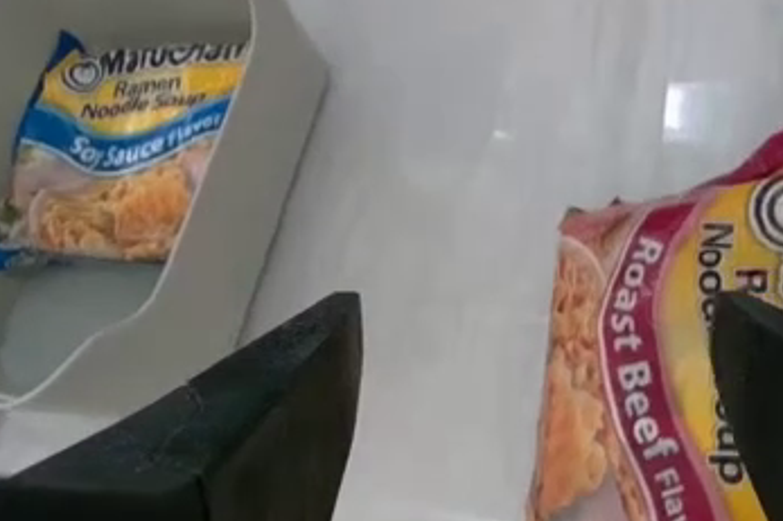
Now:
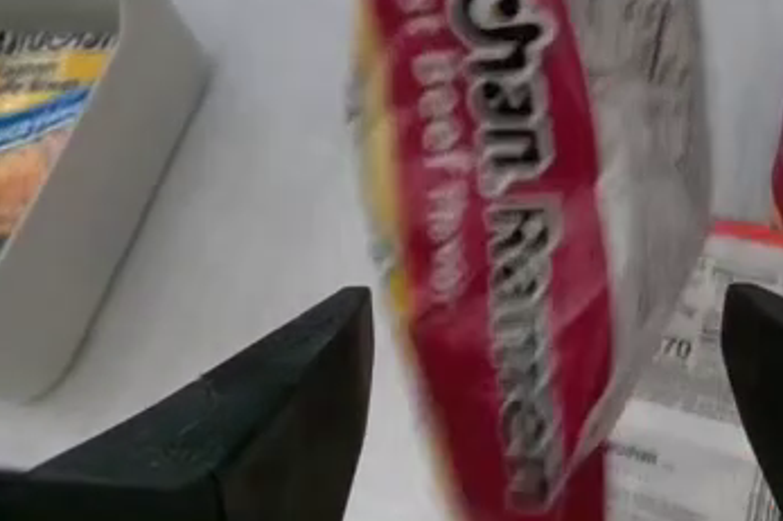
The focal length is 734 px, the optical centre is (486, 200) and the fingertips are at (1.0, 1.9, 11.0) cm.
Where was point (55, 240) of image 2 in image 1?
[207, 259]
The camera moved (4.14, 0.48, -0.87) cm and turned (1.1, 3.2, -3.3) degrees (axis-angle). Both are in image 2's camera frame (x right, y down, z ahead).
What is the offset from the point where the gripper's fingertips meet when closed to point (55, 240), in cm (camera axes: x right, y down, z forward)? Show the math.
Same point in image 1: (207, 259)
Lens distortion: small
Corrected for the turn = (207, 259) rotated by (-1.1, -3.2, 3.3) degrees = (155, 257)
Parallax in x = 155 − 55 = 100 px
Pixels from centre = 155 − 486 = -331 px
Depth = (focal length × move right − pixels from centre × move ahead) ÷ parallax = (734 × 4.14 − (-331) × (-0.87)) ÷ 100 = (3038.76 − 287.97) ÷ 100 = 2750.79 ÷ 100 = 27.5 cm
Right of the camera ≈ -16.3 cm
Down from the camera ≈ 1.5 cm
Offset = (right, down, depth) − fingertips = (-16.3, 1.5, 27.5) − (1.0, 1.9, 11.0) = (-17.3, -0.4, 16.5) cm
Would the fingertips close on that exact spot? no
